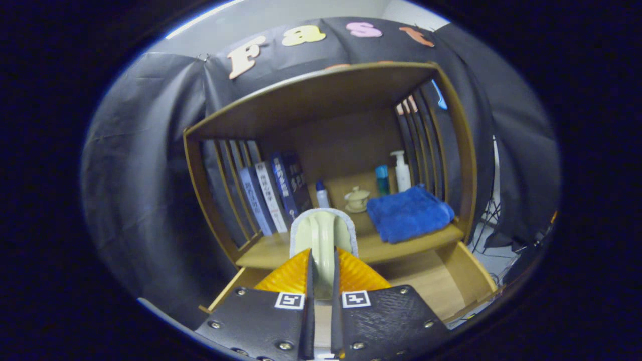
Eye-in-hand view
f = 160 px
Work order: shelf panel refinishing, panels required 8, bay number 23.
What distance separates the point @ 402,244 from the camera?

29.3 centimetres

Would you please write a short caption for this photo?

A gripper reaches toward a wooden shelf with books, bottles and a blue towel.

The point @ 402,244 from the spot at 440,244, distance?

8.4 centimetres

Determine whether the spot at 359,169 is positioned at a distance of less than 42 centimetres from the camera. Return a boolean.

False

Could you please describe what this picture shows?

A fisheye view shows a gripper with orange fingers in front of a wooden shelf holding books, bottles, a small lidded pot and a folded blue towel, with an open drawer below and dark fabric around it.

the depth at the point @ 321,194?

51.8 centimetres

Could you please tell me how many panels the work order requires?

The work order requires 8 panels.

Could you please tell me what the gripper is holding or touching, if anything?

A pale, rounded object

